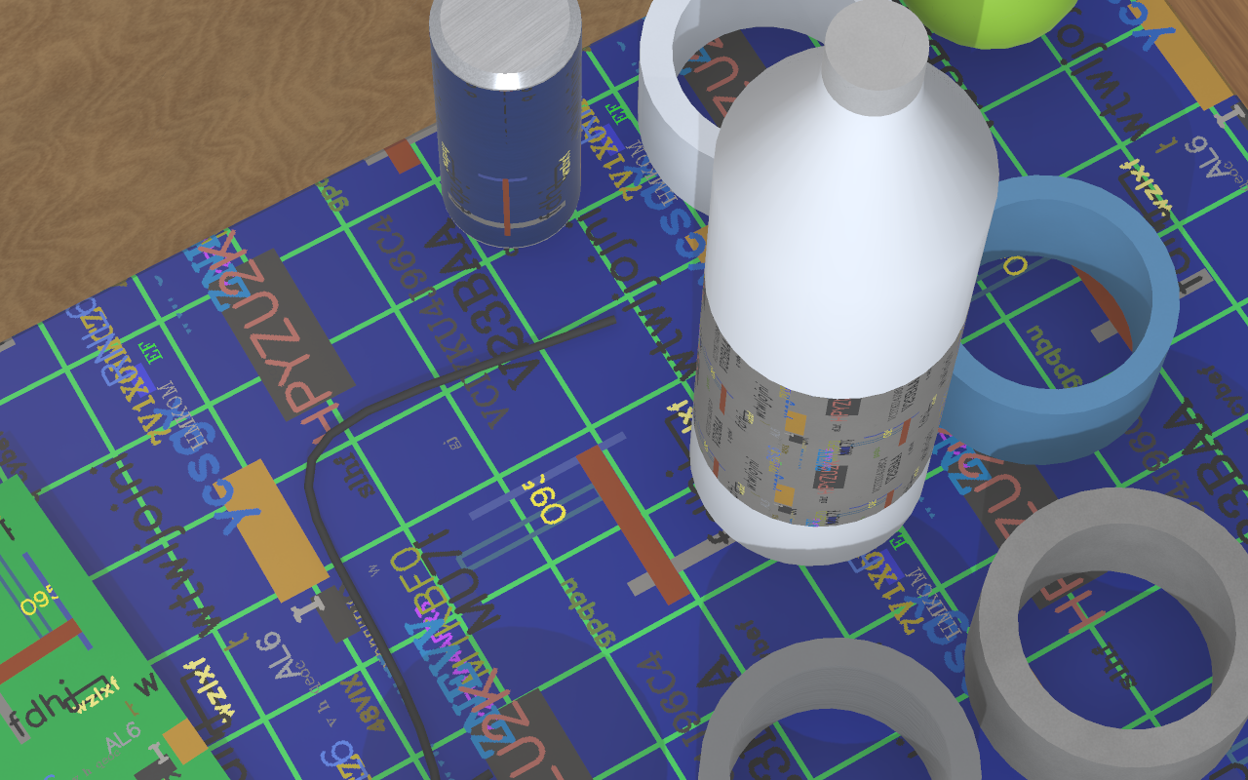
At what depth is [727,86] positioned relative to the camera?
1335 millimetres

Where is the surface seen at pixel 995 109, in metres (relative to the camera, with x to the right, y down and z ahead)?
(0.144, -0.108, 1.333)

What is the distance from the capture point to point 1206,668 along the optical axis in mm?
1244

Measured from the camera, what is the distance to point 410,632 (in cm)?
124.5

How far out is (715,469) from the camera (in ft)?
4.012

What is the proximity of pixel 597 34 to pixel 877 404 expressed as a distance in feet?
3.049

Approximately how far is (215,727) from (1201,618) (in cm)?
35.6

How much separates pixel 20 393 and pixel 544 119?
22.8 cm

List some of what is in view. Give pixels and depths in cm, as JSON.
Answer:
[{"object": "can", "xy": [508, 115], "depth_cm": 120.3}, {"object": "bottle", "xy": [837, 288], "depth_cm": 104.2}]

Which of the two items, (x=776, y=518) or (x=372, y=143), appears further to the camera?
(x=372, y=143)

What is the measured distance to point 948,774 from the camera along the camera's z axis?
118.7 cm

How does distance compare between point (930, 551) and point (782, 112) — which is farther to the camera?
point (930, 551)

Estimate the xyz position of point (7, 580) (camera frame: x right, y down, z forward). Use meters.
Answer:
(-0.221, 0.068, 1.234)

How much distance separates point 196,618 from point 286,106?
690mm

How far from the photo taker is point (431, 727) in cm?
123.1

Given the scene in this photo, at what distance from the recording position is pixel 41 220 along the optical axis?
6.081 feet

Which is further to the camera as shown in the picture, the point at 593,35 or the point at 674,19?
the point at 593,35

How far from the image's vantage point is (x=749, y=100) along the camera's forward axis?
1056 millimetres
